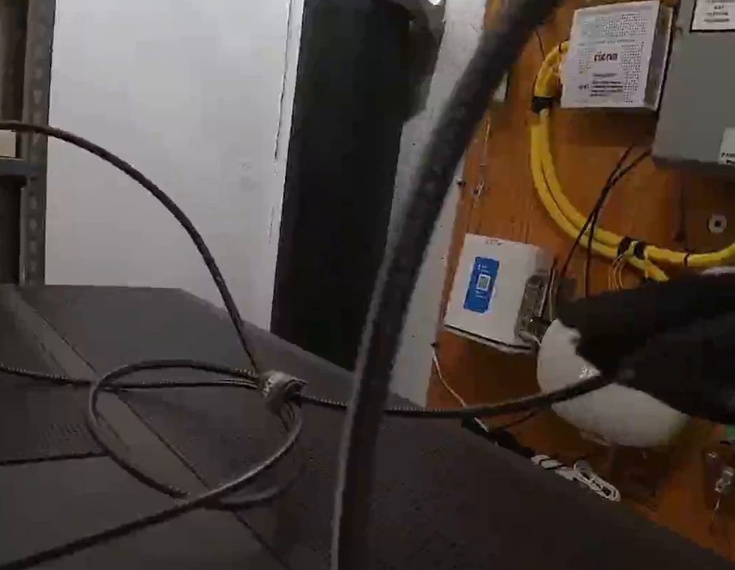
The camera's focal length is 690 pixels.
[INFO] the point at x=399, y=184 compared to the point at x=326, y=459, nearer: The point at x=326, y=459.
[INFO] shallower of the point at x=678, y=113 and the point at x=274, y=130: The point at x=678, y=113.
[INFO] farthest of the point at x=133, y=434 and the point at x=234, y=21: The point at x=234, y=21.
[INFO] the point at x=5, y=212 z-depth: 1.5 m.
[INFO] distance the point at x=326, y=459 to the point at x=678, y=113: 0.9 m.
